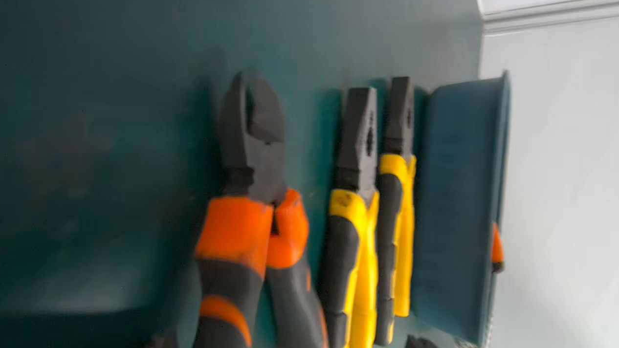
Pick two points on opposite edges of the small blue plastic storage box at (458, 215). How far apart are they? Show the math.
Physical size ≈ 21.3 cm
Edges: (451, 335), (466, 82)
Size in pixels = √((466 - 451)² + (335 - 82)²) = 253 px
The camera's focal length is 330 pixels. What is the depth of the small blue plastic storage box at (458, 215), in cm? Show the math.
Depth = focal length · physical size / size in pixels = 330 · 21.3 / 253 = 27.8 cm
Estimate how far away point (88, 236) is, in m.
0.076
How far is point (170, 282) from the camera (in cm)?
9.6
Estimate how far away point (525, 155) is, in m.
0.634
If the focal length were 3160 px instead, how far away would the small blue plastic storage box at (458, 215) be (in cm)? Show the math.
Depth = focal length · physical size / size in pixels = 3160 · 21.3 / 253 = 266.0 cm
